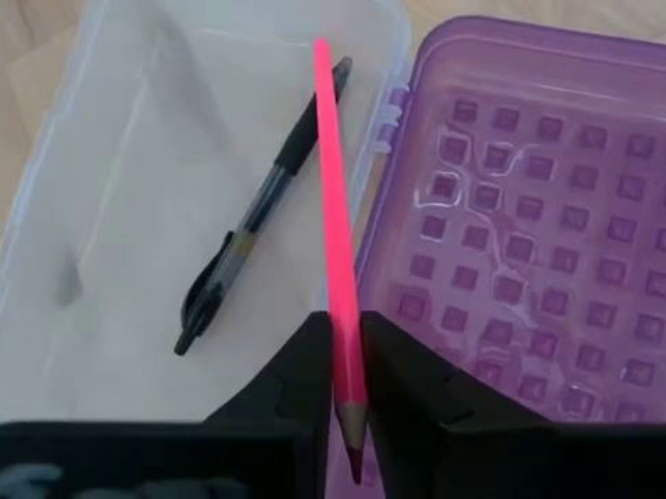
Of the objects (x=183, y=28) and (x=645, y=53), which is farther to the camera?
(x=183, y=28)

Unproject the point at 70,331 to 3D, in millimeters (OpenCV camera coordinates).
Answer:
(-122, 38, 198)

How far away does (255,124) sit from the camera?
20.0 cm

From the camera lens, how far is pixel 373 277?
0.184 meters

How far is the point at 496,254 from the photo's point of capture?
7.09 inches

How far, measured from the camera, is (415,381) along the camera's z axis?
2.79 inches

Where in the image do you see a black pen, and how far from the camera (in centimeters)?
(249, 228), 18.6 centimeters

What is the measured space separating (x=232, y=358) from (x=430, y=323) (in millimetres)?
83

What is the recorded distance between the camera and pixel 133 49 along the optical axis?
8.37 inches

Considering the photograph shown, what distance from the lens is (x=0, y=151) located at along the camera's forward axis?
8.37 inches

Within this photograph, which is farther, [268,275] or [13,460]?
[268,275]

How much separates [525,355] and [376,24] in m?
0.153

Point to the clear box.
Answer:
(117, 208)

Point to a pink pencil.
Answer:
[336,221]

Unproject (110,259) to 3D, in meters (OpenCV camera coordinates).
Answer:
(-0.103, 0.005, 0.199)

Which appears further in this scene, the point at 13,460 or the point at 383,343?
the point at 383,343

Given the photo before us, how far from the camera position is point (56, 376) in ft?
0.642

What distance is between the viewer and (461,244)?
0.182m

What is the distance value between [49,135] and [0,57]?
0.055 metres

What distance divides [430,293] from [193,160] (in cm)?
11.9
